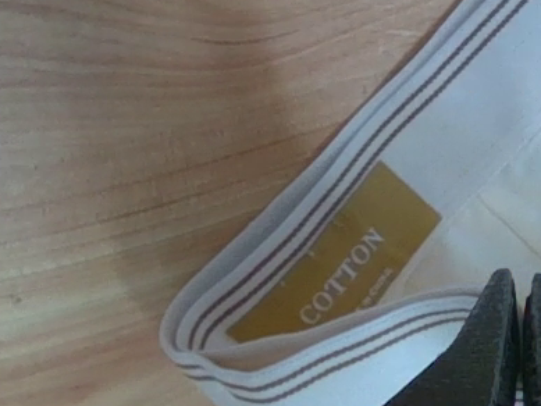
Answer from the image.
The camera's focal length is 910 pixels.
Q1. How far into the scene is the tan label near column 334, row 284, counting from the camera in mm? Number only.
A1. 240

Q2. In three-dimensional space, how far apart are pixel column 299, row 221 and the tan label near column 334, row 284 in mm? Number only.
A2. 20

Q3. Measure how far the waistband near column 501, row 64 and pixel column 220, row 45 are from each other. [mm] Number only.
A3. 69

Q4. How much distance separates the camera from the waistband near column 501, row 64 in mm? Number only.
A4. 226

